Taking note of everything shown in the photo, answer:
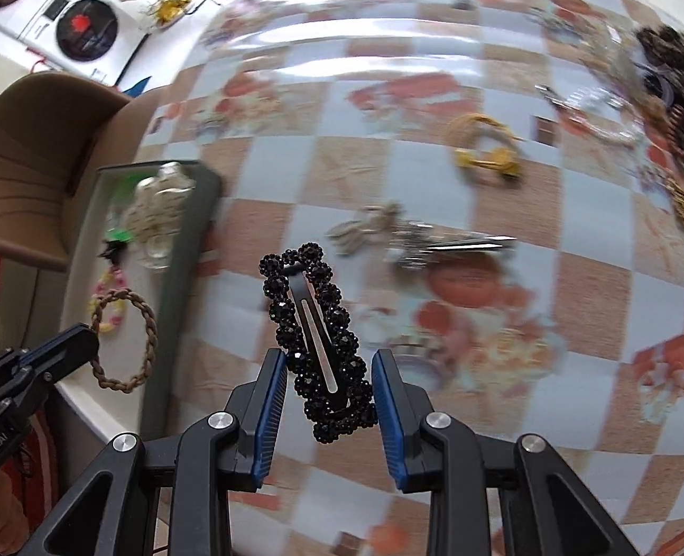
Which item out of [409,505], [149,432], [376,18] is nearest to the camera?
[409,505]

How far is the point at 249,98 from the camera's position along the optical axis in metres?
0.29

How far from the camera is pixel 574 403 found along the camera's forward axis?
16.4cm

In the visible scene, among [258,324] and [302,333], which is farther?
[258,324]

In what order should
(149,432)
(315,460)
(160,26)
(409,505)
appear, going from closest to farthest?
(409,505), (315,460), (149,432), (160,26)

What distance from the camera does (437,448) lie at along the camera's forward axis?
0.07 metres

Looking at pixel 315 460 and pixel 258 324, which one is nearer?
pixel 315 460

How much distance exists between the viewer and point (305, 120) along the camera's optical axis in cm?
26.3

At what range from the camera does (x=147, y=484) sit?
0.202 feet

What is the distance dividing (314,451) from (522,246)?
0.20m

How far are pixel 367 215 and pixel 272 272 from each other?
11.6cm

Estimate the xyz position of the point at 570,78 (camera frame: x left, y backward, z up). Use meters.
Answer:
(-0.204, -0.192, 0.174)

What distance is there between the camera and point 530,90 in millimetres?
203

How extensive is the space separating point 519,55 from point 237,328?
0.34 meters

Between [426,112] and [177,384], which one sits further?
[177,384]

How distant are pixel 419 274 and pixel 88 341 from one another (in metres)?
0.21

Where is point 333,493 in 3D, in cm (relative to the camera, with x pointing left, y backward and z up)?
(0.5, -20.2, -15.9)

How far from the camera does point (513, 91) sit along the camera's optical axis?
20.8 cm

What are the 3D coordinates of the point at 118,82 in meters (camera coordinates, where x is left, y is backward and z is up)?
(1.515, -1.537, 1.350)

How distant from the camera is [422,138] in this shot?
0.23 m

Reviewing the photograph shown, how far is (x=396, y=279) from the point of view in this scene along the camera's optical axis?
0.22 metres

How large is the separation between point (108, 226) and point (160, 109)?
17.1cm

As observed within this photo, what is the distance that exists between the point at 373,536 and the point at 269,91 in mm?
405
